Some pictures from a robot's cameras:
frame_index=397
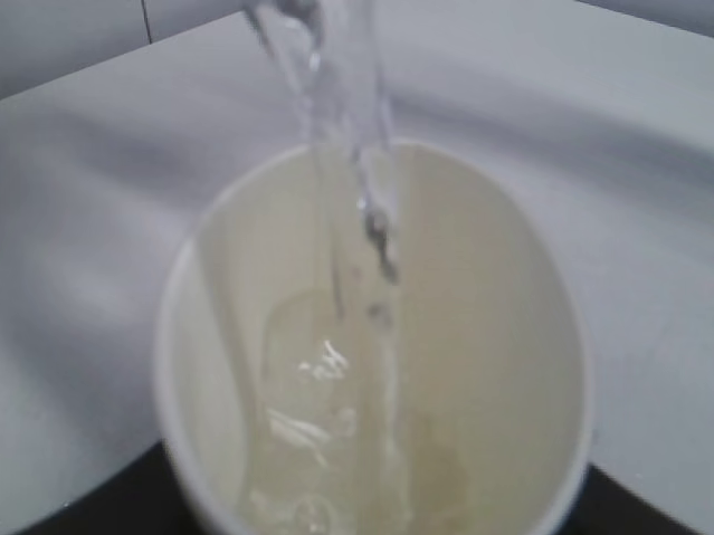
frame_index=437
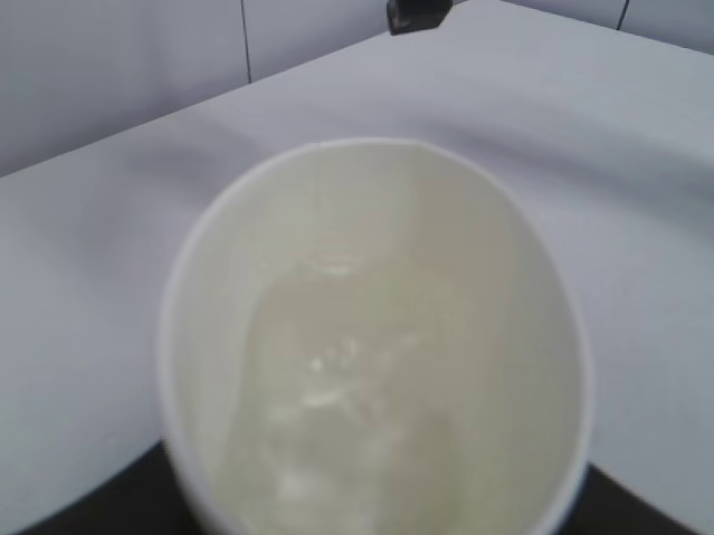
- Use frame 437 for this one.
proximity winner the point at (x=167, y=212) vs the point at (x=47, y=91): the point at (x=167, y=212)
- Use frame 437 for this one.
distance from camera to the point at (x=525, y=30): 63.7 cm
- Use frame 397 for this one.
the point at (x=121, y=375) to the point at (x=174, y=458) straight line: 15.1 cm
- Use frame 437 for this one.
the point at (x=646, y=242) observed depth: 32.3 cm
